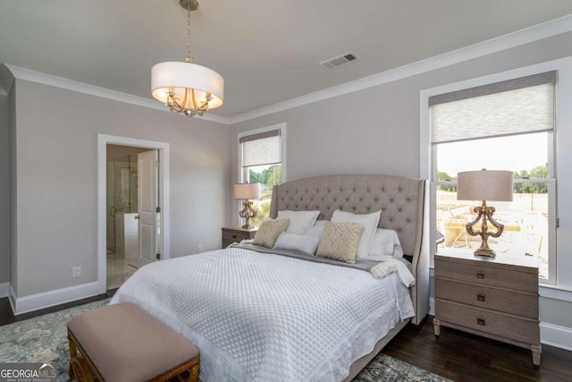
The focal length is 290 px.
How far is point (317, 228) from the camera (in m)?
3.340
